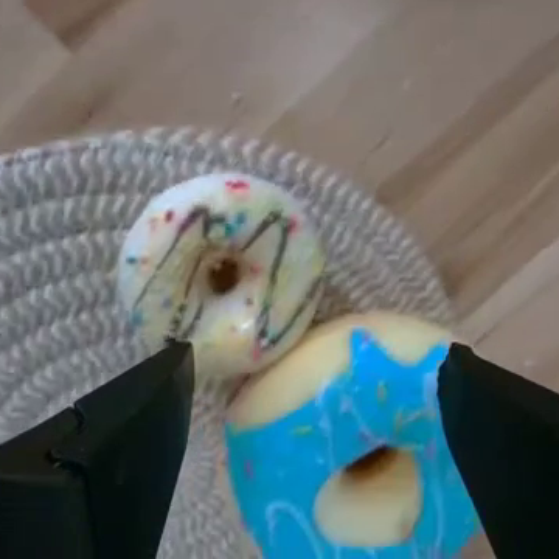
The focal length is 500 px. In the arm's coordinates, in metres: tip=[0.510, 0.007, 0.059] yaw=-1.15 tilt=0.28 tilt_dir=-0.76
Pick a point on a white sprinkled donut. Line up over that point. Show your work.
White sprinkled donut: pixel (221, 255)
Where the gripper would land: (314, 359)
Gap right in the picture ≈ -0.020 m
Gap up in the picture ≈ 0.024 m
Picture right, in the arm's axes = (cos(yaw), sin(yaw)) = (cos(-1.15), sin(-1.15)) = (0.408, -0.913)
Picture up, in the arm's axes = (-sin(yaw), cos(yaw)) = (0.913, 0.408)
Move = gap right × picture right + gap up × picture up = -0.020 × (0.408, -0.913) + 0.024 × (0.913, 0.408) = (0.014, 0.028) m
Goal = tip + move = (0.510, 0.007) + (0.014, 0.028) = (0.524, 0.035) m
Distance to move = √(0.014² + 0.028²) = 0.031 m
Lined up already (within 0.02 m)? 0.031 ≥ 0.02, so no
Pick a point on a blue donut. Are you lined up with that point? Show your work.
Blue donut: pixel (373, 412)
Where the gripper would land: (314, 359)
Gap right in the picture ≈ 0.013 m
Gap up in the picture ≈ -0.012 m
Picture right, in the arm's axes = (cos(yaw), sin(yaw)) = (cos(-1.15), sin(-1.15)) = (0.408, -0.913)
Picture up, in the arm's axes = (-sin(yaw), cos(yaw)) = (0.913, 0.408)
Move = gap right × picture right + gap up × picture up = 0.013 × (0.408, -0.913) + (-0.012) × (0.913, 0.408) = (-0.006, -0.017) m
Goal = tip + move = (0.510, 0.007) + (-0.006, -0.017) = (0.504, -0.010) m
Distance to move = √((-0.006)² + (-0.017)²) = 0.018 m
Lined up (within 0.02 m)? 0.018 < 0.02, so yes
